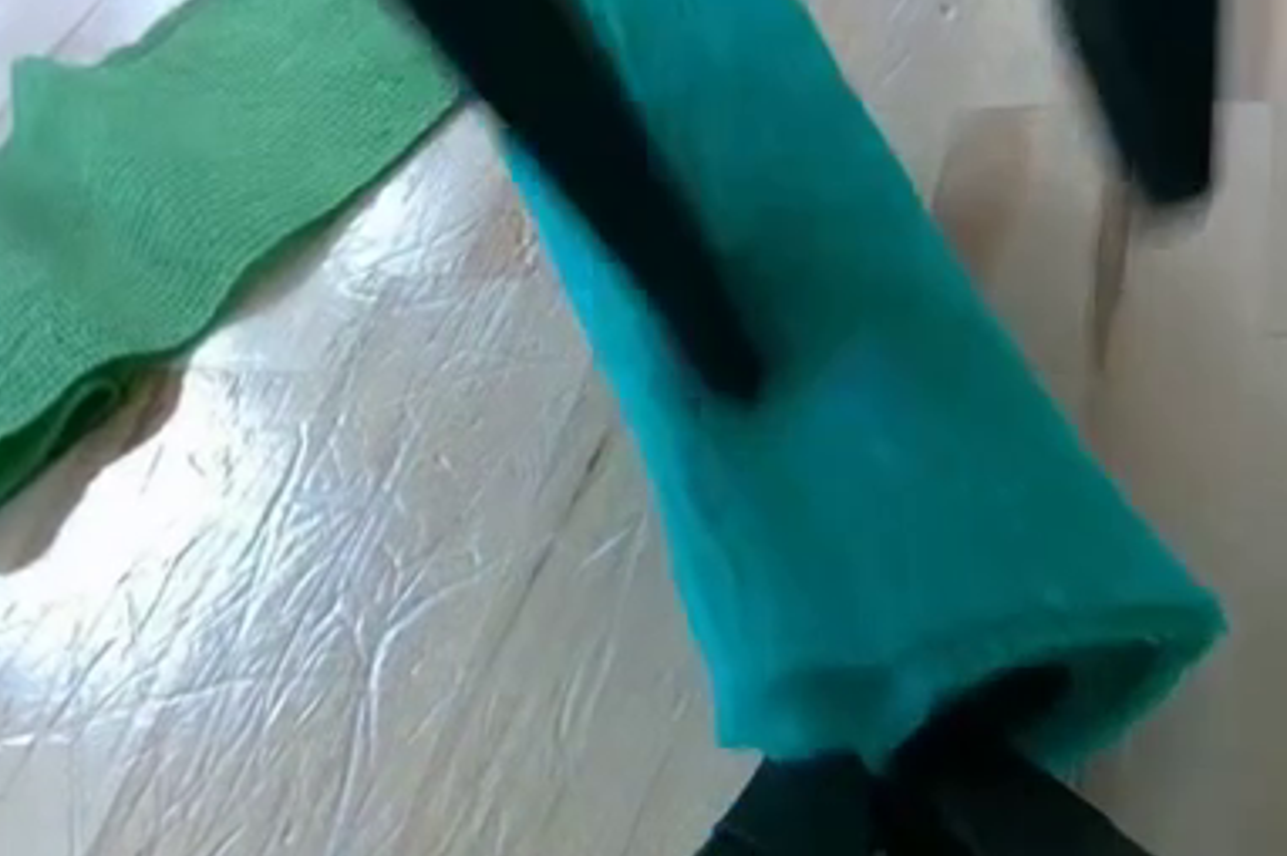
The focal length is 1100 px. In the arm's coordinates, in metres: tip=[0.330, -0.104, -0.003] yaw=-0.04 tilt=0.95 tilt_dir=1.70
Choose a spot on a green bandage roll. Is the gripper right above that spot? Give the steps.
Green bandage roll: pixel (877, 517)
Where the gripper would land: (862, 744)
Offset right in the image ≈ 0.007 m
Offset up in the image ≈ 0.009 m
Image right, in the arm's axes = (cos(yaw), sin(yaw)) = (cos(-0.04), sin(-0.04)) = (0.999, -0.040)
Image up, in the arm's axes = (-sin(yaw), cos(yaw)) = (0.040, 0.999)
Move = offset right × image right + offset up × image up = 0.007 × (0.999, -0.040) + 0.009 × (0.040, 0.999) = (0.007, 0.009) m
New position = tip + move = (0.330, -0.104) + (0.007, 0.009) = (0.337, -0.095) m
Distance to move = √(0.007² + 0.009²) = 0.011 m
Lined up (within 0.02 m)? 0.011 < 0.02, so yes
